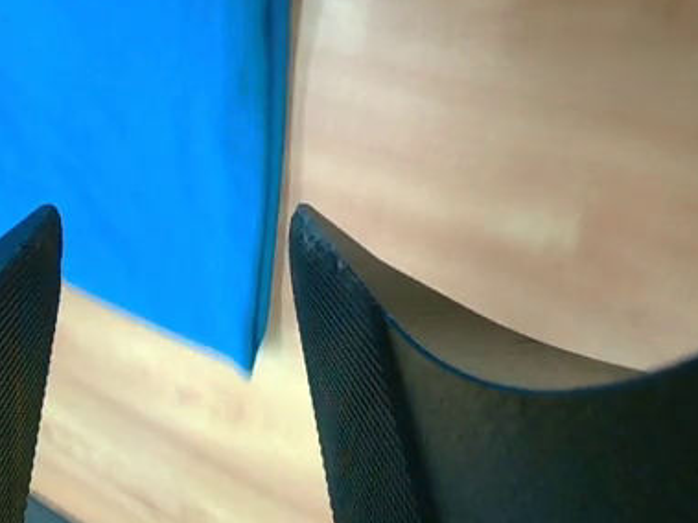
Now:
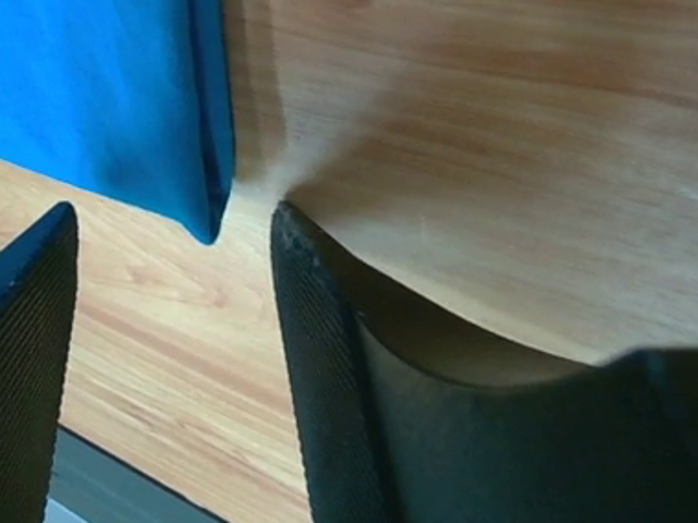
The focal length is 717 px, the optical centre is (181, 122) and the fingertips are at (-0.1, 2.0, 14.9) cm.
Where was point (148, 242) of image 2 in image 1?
[195, 371]
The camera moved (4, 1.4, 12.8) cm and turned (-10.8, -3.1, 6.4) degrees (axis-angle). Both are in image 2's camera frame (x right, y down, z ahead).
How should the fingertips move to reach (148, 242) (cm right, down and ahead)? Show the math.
Match in image 1: (195, 371)
Lens distortion: small
Without the rotation = (195, 371) rotated by (10.8, 3.1, -6.4) degrees = (252, 223)
Shift in x = 252 − 148 = 104 px
Pixels from centre = 252 − 181 = 71 px
Depth = (focal length × move right − pixels from centre × move ahead) / shift = (717 × 4 − 71 × 12.8) / 104 = (2868 − 908.8) / 104 = 1959.2 / 104 = 18.8 cm
Right of the camera = (x − centre x) × depth / focal length = (148 − 181) × 18.8 / 717 = -0.9 cm
Down from the camera = (y − centre y) × depth / focal length = (242 − 122) × 18.8 / 717 = 3.1 cm
Offset = (right, down, depth) − fingertips = (-0.9, 3.1, 18.8) − (-0.1, 2.0, 14.9) = (-0.8, 1.1, 3.9) cm
Between the fingers? no
